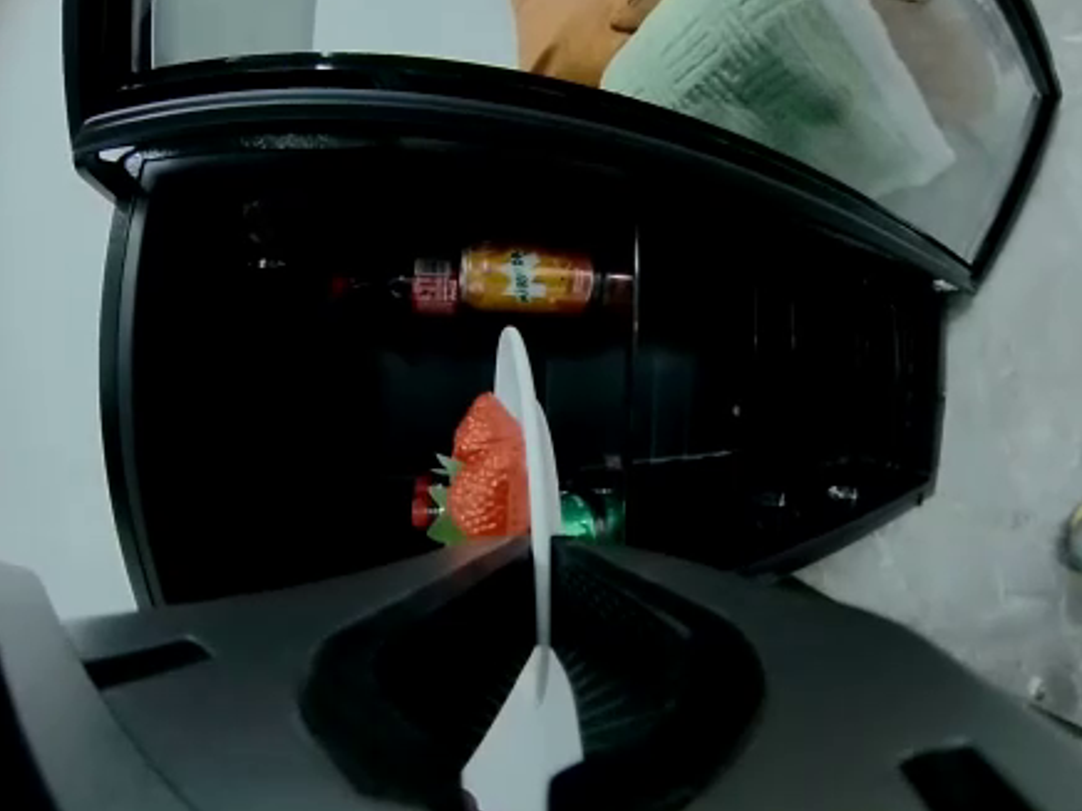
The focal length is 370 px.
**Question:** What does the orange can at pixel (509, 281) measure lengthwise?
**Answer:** The longest measurement of the orange can at pixel (509, 281) is around 11.3 cm.

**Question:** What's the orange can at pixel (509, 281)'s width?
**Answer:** The orange can at pixel (509, 281) is roughly 5.2 cm across.

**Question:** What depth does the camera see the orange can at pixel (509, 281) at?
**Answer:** The distance from the camera to the orange can at pixel (509, 281) comes out to 30.1 cm.

